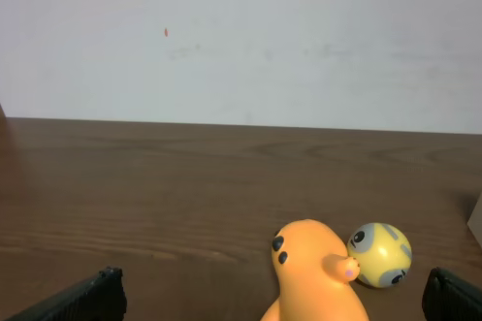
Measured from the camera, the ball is 27.2 cm away.
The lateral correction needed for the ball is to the right.
